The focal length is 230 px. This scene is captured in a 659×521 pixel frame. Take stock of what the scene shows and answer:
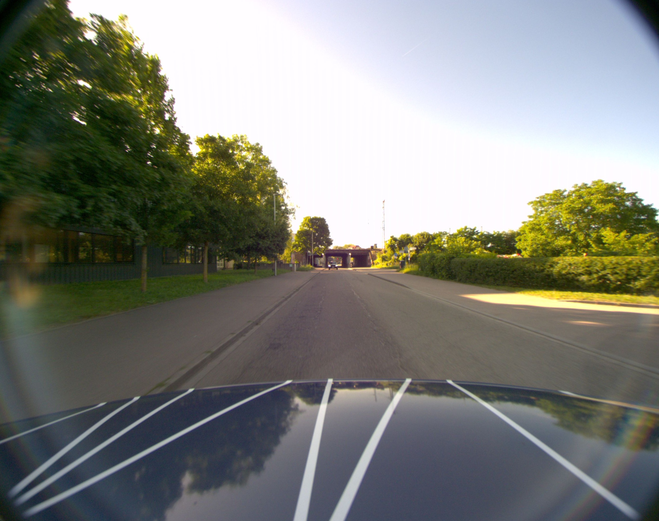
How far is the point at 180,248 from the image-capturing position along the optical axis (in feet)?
40.9

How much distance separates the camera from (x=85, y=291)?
9193 millimetres

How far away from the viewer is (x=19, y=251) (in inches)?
373

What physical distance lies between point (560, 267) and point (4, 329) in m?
18.7

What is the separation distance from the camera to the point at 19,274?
926 cm

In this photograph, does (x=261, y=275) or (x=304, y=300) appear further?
(x=261, y=275)

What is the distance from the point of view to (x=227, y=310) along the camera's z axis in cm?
771

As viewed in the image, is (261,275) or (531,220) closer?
(261,275)

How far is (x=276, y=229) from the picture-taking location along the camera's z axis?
21.2 metres

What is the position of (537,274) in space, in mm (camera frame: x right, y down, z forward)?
(10593, 599, 11885)

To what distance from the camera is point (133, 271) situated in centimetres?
1472

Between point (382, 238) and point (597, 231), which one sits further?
point (382, 238)

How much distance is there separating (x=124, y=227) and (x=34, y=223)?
3.25m

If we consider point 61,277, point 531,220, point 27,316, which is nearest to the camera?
point 27,316

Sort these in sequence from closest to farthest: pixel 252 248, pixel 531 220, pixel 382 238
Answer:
pixel 252 248, pixel 531 220, pixel 382 238

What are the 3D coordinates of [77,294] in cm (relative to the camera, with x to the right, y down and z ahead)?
(-940, 116, 858)

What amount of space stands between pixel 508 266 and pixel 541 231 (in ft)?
114

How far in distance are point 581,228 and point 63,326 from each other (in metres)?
51.7

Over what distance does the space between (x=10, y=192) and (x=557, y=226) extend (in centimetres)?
5363

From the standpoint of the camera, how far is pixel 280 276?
24.5 m

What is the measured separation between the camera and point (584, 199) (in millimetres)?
37607

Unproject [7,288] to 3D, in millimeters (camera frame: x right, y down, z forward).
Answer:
(-12421, 969, 8891)

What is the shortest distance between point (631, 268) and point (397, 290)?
9591 mm
